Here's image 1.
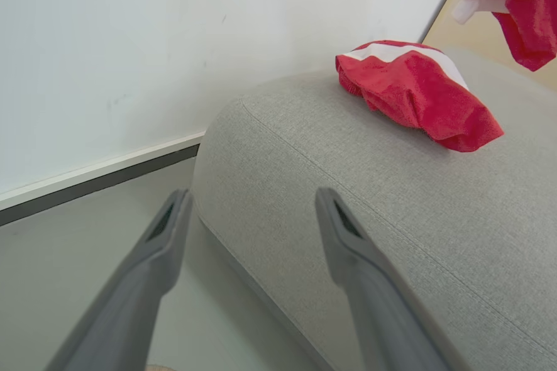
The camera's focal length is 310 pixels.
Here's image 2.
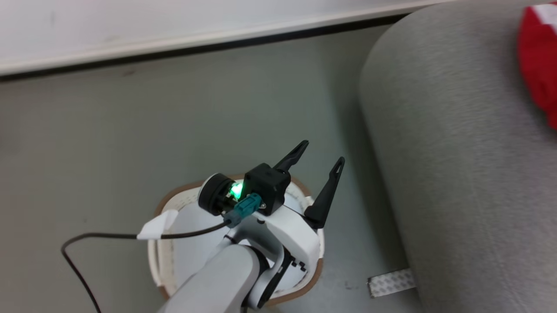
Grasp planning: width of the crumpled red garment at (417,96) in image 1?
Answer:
Around 0.105 m
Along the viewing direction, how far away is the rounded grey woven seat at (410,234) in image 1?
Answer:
Around 0.326 m
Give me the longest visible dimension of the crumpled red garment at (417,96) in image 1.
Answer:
Around 0.228 m
